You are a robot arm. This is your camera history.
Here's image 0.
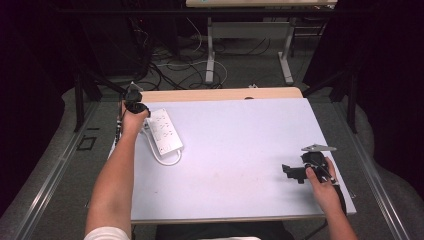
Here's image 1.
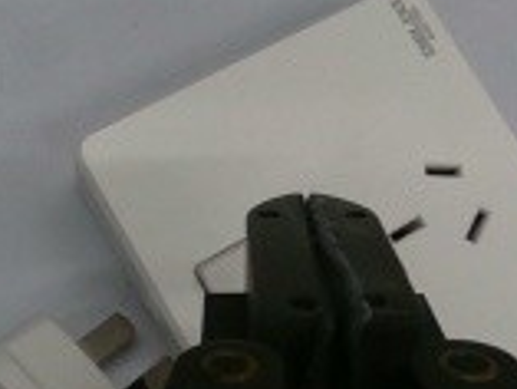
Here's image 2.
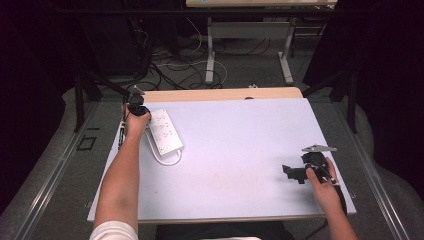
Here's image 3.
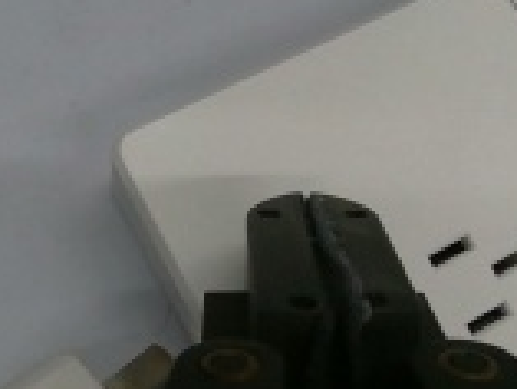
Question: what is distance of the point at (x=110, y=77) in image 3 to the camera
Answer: Approx. 0.145 m.

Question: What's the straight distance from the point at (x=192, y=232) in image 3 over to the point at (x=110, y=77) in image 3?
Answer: Approx. 0.046 m.

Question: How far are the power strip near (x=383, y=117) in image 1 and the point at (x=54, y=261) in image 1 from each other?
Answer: Approx. 0.079 m.

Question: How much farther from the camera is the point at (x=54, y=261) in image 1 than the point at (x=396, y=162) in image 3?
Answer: 0.037 m.

